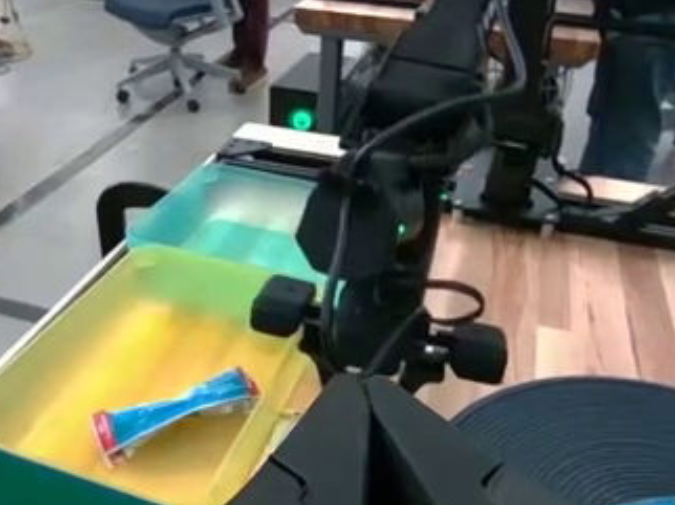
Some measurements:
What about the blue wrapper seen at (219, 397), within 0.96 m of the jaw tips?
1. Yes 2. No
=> 1
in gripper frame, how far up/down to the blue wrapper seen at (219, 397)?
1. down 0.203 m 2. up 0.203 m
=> 1
